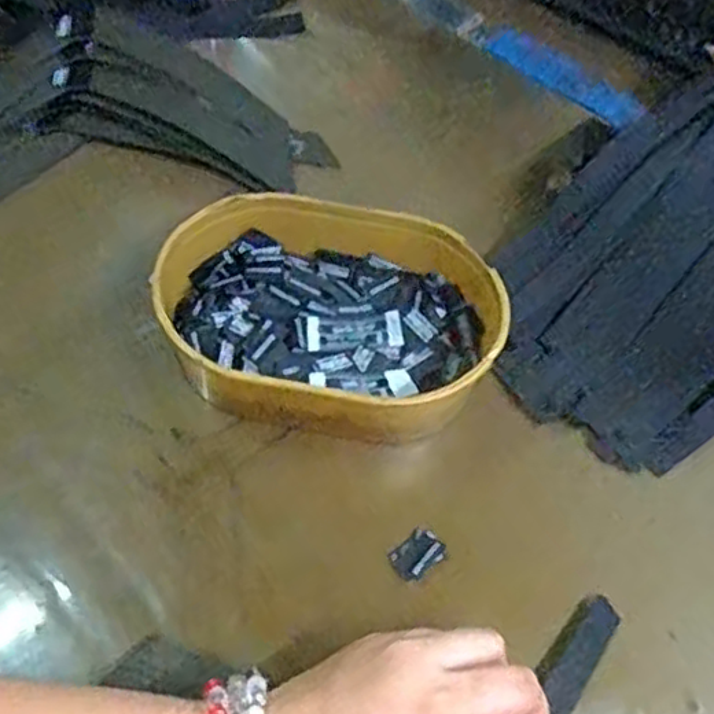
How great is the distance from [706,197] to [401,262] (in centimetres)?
17.9

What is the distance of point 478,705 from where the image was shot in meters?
0.329

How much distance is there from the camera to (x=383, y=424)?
1.407ft

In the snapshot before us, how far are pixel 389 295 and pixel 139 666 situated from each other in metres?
0.237

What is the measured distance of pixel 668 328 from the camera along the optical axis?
0.467m

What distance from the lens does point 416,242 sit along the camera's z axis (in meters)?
0.499

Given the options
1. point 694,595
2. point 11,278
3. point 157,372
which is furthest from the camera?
point 11,278

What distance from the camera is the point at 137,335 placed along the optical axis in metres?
0.493

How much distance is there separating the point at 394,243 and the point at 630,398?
16.3 centimetres

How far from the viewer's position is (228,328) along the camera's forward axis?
18.11 inches

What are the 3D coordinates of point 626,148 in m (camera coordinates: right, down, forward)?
(0.165, -0.128, 0.502)

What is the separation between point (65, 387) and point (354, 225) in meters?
0.203

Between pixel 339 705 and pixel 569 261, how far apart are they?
0.943ft

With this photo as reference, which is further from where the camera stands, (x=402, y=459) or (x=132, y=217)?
(x=132, y=217)

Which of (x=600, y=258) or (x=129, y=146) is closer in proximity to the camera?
(x=600, y=258)

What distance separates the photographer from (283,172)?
1.847 ft

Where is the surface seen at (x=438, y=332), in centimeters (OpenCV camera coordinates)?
(4.6, -1.4, 46.8)

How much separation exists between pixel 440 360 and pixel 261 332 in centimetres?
10.2

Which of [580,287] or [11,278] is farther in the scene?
[11,278]

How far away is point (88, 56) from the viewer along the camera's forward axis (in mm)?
565

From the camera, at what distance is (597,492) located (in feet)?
1.483

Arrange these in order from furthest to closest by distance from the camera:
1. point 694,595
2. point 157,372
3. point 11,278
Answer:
point 11,278 → point 157,372 → point 694,595

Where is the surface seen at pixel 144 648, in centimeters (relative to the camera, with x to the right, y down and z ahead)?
(-9.9, 13.6, 38.6)
